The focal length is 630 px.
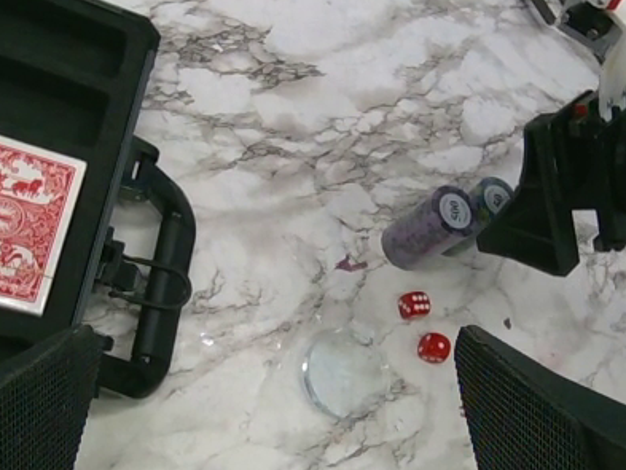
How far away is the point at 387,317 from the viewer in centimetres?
46.2

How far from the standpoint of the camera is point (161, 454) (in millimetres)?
358

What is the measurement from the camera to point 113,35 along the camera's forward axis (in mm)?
402

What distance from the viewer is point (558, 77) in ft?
2.21

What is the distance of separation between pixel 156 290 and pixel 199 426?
0.284 feet

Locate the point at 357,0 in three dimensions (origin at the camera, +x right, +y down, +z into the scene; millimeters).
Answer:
(41, -215, 584)

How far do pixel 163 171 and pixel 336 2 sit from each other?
0.823 ft

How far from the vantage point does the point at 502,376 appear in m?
0.12

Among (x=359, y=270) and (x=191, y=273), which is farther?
(x=359, y=270)

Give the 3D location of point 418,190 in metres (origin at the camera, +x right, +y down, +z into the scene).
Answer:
(0.087, -0.037, 0.524)

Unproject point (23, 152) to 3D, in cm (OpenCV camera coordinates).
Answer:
(-15.5, -4.4, 33.1)

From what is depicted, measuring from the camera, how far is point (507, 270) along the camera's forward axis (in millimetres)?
533

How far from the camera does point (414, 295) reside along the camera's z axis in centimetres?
45.9

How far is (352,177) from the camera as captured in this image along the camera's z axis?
49.9 centimetres

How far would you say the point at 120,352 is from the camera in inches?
14.55

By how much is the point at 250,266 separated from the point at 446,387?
0.17 metres

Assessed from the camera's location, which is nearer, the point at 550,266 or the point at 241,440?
the point at 241,440

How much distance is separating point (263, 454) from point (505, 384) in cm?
30.0

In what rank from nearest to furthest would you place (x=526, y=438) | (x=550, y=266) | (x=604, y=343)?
(x=526, y=438), (x=550, y=266), (x=604, y=343)

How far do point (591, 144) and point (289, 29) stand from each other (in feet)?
0.90

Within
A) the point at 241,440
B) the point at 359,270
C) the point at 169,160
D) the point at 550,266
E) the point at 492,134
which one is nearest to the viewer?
the point at 241,440

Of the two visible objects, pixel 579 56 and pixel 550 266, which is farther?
pixel 579 56

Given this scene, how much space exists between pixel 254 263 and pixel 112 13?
186 mm
